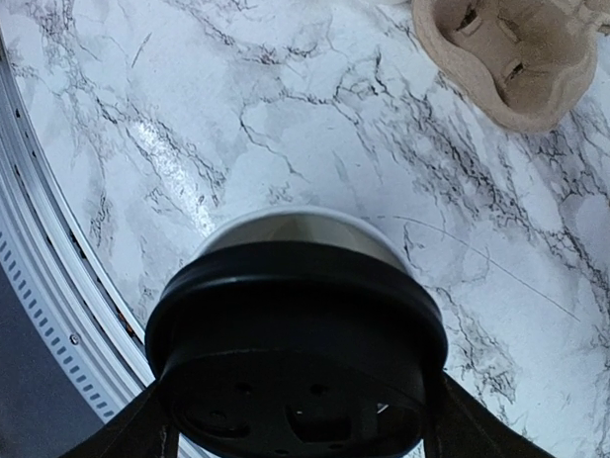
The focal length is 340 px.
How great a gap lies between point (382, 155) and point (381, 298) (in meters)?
0.153

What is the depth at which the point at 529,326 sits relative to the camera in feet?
0.699

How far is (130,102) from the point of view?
0.211 m

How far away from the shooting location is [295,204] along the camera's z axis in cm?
21.3

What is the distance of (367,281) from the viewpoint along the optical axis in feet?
0.218

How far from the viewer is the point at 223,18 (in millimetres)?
198

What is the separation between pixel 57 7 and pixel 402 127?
0.313 metres

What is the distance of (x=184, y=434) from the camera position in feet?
0.273

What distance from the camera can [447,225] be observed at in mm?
207

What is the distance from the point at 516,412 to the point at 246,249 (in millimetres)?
292

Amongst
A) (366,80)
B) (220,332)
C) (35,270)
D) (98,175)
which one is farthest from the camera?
(35,270)

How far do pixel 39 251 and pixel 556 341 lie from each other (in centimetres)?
44.5

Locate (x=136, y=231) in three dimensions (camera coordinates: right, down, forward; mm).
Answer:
(-120, 2, 225)

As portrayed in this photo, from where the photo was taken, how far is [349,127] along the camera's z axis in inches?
8.01

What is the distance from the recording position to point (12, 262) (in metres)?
0.245

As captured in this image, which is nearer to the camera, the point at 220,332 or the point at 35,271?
the point at 220,332

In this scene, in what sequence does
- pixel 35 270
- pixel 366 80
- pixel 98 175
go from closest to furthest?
1. pixel 366 80
2. pixel 98 175
3. pixel 35 270

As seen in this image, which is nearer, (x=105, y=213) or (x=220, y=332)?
(x=220, y=332)

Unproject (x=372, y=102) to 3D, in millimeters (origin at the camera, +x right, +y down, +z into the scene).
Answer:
(42, -79, 200)

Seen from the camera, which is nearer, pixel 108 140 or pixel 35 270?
pixel 108 140

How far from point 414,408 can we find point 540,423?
0.284 metres

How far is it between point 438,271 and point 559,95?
133 millimetres

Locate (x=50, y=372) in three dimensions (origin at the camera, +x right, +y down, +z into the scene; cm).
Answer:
(-25.8, 14.8, 26.0)
